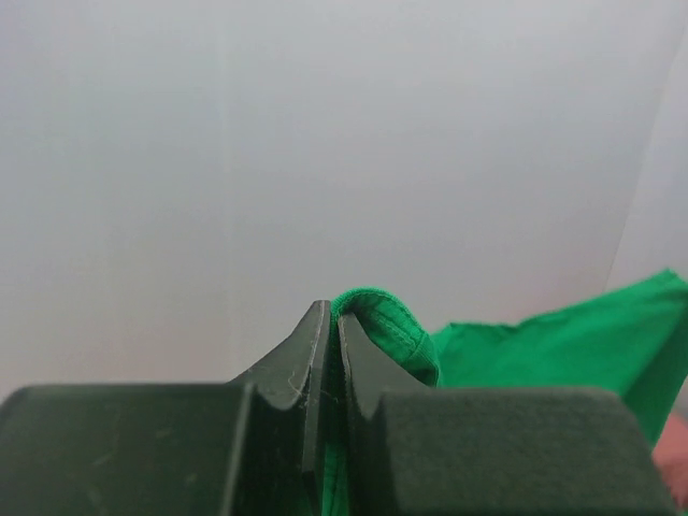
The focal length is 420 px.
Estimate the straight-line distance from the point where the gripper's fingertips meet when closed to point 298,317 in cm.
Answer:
63.8

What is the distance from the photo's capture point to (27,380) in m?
0.677

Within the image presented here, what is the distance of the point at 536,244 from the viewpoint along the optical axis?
868mm

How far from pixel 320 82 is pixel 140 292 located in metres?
0.443

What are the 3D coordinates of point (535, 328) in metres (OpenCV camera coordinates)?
(0.212, 0.070, 0.443)

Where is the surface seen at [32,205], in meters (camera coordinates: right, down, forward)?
(-0.433, -0.080, 0.596)

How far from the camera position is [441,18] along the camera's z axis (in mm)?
664

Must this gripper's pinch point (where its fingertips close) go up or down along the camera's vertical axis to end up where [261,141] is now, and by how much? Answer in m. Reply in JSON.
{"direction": "up", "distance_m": 0.206}

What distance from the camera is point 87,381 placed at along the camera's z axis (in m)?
0.709

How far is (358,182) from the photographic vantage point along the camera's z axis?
72.1cm

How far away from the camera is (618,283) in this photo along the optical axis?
3.026ft

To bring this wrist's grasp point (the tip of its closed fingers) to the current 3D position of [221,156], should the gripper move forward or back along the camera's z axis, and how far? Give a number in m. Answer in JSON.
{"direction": "forward", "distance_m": 0.499}

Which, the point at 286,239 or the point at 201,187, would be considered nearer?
the point at 201,187

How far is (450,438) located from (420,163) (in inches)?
29.38

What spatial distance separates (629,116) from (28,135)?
3.392ft

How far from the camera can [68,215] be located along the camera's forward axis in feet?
2.013

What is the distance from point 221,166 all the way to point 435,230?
401 millimetres

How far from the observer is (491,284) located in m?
0.870

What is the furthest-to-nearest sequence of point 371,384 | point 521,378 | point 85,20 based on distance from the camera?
point 85,20 → point 521,378 → point 371,384

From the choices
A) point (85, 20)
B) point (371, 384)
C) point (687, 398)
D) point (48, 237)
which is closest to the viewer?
point (371, 384)

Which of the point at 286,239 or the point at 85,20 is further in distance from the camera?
the point at 286,239

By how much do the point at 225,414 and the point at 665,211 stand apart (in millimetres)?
1031

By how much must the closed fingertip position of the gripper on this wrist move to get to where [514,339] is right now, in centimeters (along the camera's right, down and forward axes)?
(18.7, 6.2, 28.5)

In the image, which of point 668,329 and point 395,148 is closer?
point 668,329

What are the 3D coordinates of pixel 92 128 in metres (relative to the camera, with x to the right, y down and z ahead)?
(-0.341, -0.187, 0.586)

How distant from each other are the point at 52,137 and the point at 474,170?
676mm

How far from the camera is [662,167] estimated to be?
2.694 ft
